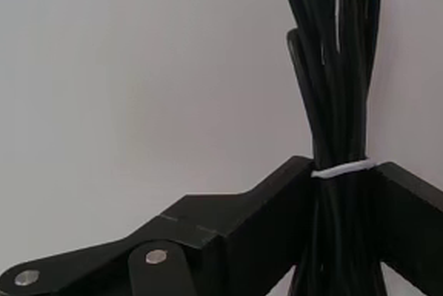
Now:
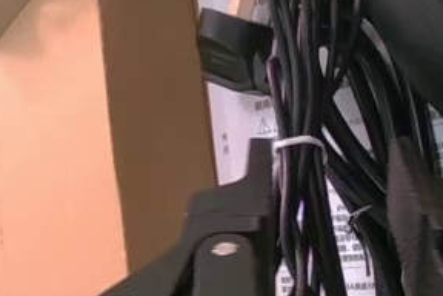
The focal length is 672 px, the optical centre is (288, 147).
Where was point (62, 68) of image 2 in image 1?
out of view
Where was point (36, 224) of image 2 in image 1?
out of view
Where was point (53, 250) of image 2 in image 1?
out of view
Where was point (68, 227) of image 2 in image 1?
out of view
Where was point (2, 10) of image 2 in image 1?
out of view
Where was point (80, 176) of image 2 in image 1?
out of view
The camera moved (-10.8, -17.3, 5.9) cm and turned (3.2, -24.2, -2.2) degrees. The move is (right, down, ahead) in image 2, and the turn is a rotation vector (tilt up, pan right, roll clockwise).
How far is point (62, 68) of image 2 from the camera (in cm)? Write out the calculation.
In image 1: out of view, so can't triangulate
Depth by eye ≈ 33.2 cm
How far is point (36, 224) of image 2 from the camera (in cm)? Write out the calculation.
In image 1: out of view, so can't triangulate
Depth by eye ≈ 36.8 cm
